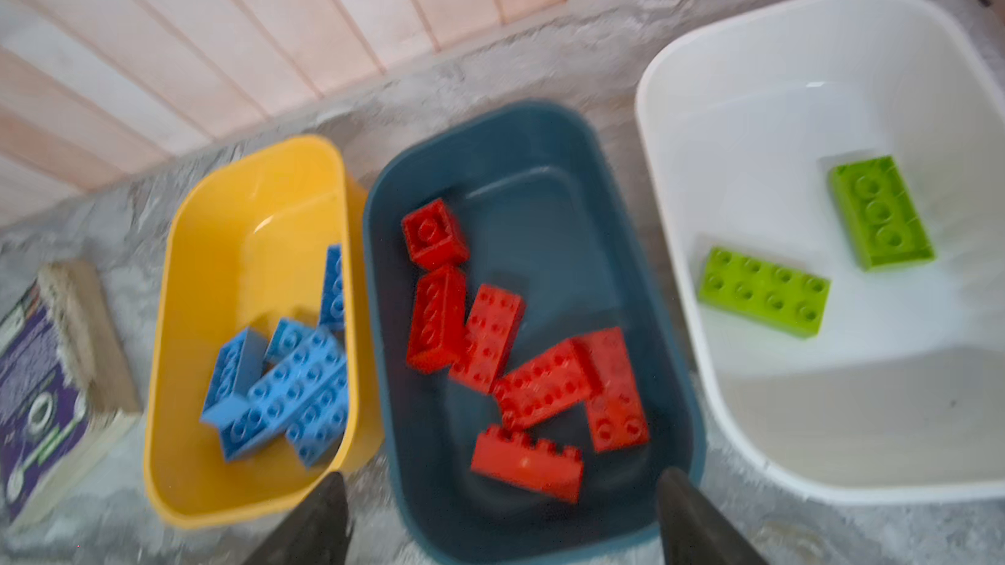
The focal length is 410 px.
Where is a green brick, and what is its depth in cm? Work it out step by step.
Pixel: (778, 294)
Endpoints: (755, 319), (773, 262)
Apparent size = sqrt((773 - 755)^2 + (319 - 262)^2) = 60 px
Real size: about 3.4 cm
Distance = focal length * real size / apparent size = 410 * 3.4 / 60 = 23.2 cm
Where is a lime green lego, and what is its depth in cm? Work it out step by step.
Pixel: (872, 197)
Endpoints: (861, 162), (899, 266)
Apparent size = sqrt((899 - 861)^2 + (266 - 162)^2) = 111 px
Real size: about 6.3 cm
Distance = focal length * real size / apparent size = 410 * 6.3 / 111 = 23.3 cm
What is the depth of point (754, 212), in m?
0.27
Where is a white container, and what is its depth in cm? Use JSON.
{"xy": [950, 395], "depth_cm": 21.9}
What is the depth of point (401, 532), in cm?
27.8
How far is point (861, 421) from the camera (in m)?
0.23
